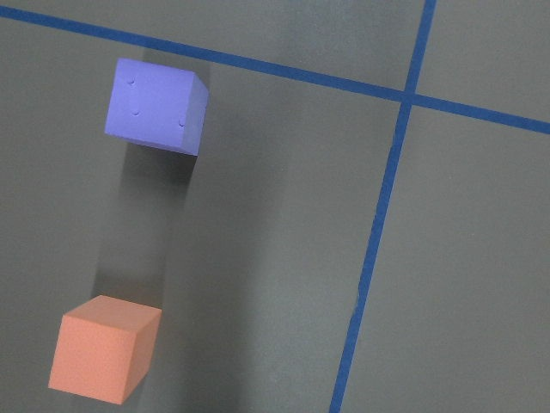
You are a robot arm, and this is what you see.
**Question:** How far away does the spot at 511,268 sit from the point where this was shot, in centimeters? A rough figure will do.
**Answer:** 37 cm

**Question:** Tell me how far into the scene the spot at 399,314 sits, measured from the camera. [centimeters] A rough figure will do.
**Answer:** 37 cm

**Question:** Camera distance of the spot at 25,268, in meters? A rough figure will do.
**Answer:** 0.38 m

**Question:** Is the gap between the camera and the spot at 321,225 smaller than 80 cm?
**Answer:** yes

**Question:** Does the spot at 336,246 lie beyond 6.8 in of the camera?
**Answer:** yes

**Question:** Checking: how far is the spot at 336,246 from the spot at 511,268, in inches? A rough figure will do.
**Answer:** 6 in

